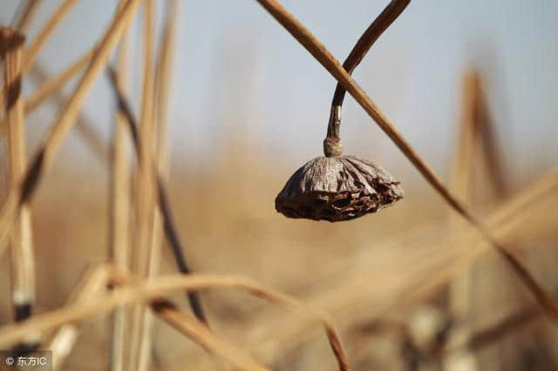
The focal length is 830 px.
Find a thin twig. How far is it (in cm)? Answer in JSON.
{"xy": [162, 202], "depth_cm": 78.0}
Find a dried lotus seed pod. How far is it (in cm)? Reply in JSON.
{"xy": [337, 190], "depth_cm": 54.1}
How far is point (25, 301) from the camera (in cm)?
69.1
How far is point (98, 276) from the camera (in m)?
0.687
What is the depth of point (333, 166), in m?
0.553
